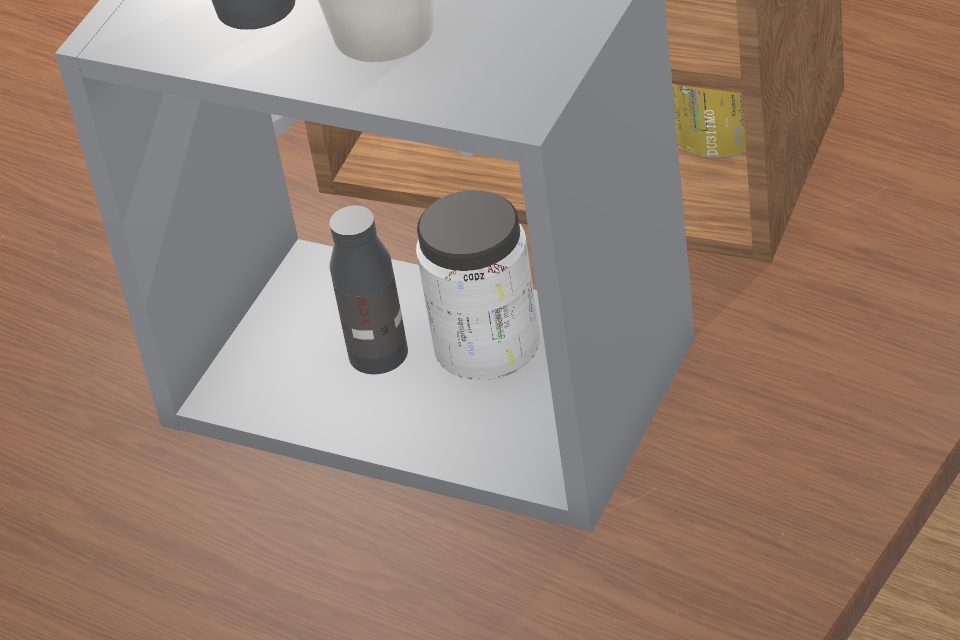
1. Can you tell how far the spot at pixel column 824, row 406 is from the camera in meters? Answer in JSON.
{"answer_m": 1.83}
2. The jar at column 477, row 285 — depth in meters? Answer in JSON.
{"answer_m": 1.80}
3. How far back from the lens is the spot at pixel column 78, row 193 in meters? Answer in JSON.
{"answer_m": 2.09}
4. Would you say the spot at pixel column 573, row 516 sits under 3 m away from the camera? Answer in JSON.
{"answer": true}
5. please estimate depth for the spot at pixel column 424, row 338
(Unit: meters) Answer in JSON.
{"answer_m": 1.90}
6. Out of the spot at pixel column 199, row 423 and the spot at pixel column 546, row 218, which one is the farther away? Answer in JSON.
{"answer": "spot at pixel column 199, row 423"}
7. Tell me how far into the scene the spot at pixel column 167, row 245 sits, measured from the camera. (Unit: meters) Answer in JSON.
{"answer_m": 1.82}
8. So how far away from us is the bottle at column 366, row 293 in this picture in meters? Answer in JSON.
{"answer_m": 1.83}
